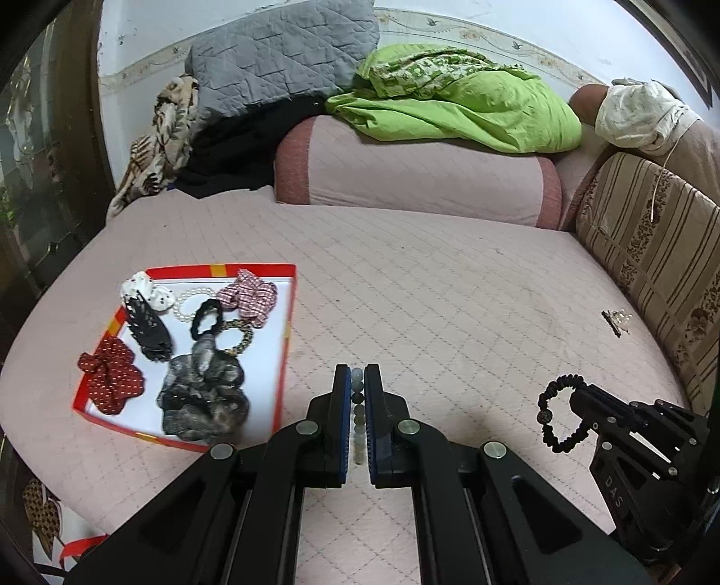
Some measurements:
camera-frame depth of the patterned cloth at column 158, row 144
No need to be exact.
58 cm.

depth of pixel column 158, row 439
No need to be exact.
19 cm.

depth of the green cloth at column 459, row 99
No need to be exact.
52 cm.

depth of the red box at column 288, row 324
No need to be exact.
33 cm.

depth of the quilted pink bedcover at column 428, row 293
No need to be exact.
40 cm.

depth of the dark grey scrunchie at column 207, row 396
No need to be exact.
20 cm.

